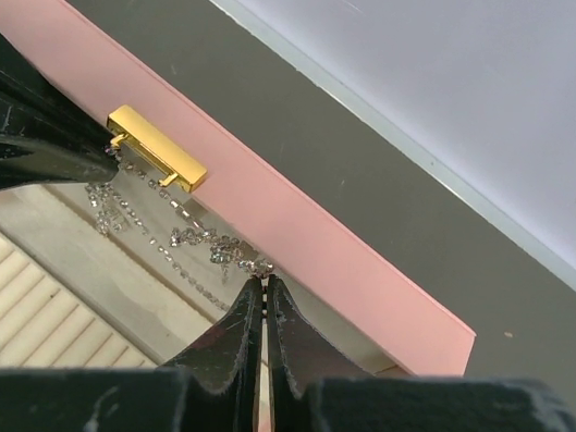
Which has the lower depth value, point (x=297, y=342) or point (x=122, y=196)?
Of point (x=297, y=342) and point (x=122, y=196), nearest the camera position is point (x=297, y=342).
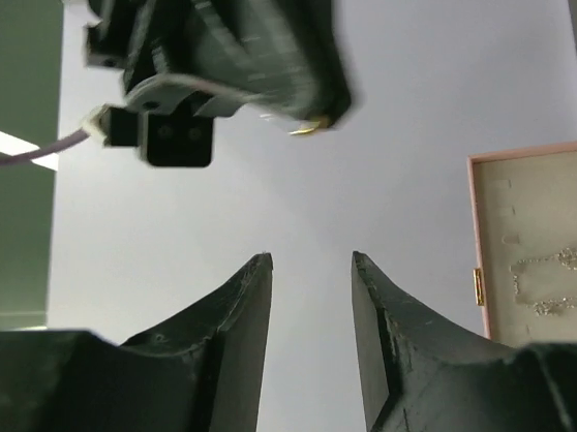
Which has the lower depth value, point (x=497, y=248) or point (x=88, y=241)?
Of point (x=497, y=248) and point (x=88, y=241), nearest the camera position is point (x=497, y=248).
